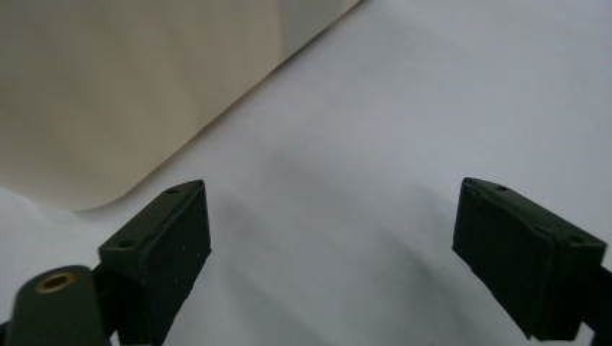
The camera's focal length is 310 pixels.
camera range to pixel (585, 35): 0.194 meters
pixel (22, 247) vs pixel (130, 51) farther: pixel (22, 247)
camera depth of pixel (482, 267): 0.084 meters
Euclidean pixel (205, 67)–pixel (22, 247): 0.094 meters
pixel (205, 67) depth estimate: 0.113 meters
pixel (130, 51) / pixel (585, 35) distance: 0.253 meters
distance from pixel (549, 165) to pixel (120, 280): 0.172 meters
